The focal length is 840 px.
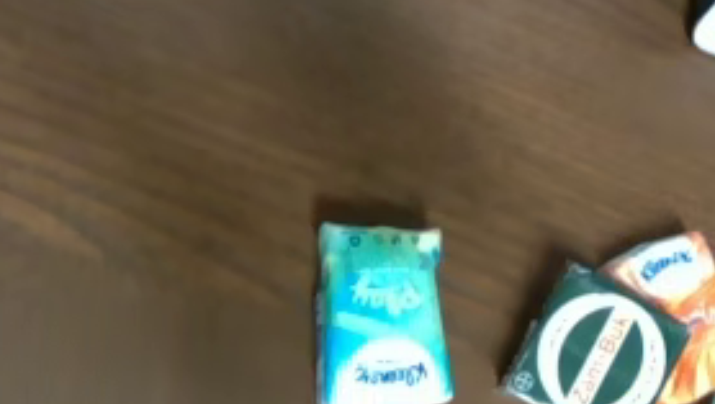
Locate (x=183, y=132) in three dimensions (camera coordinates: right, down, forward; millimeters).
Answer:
(-72, -28, 367)

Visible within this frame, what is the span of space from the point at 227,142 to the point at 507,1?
162mm

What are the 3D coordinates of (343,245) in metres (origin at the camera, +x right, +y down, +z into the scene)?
(-0.005, 0.018, 0.337)

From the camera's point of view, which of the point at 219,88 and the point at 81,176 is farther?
the point at 219,88

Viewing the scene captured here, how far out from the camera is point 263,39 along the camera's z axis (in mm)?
389

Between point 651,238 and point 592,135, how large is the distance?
0.060m

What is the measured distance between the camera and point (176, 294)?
0.345 metres

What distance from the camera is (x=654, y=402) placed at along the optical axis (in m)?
0.336

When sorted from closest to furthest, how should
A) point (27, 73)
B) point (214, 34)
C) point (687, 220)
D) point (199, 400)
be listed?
point (199, 400) < point (27, 73) < point (214, 34) < point (687, 220)

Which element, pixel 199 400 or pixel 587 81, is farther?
pixel 587 81

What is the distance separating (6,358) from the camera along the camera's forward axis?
32.4cm

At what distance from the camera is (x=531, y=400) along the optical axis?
1.123 ft

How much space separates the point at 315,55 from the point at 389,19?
0.043 metres

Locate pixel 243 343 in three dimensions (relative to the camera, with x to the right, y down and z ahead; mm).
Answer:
(-46, 58, 345)

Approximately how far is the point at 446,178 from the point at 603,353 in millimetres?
108

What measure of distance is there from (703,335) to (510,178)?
11.6cm

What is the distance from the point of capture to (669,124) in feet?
1.411

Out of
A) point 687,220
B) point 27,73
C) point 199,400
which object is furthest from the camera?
point 687,220

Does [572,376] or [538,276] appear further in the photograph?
[538,276]

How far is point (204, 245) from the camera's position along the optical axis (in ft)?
1.162

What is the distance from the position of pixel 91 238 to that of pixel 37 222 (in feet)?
0.067

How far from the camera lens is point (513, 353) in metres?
0.370

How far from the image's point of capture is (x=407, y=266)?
334 millimetres
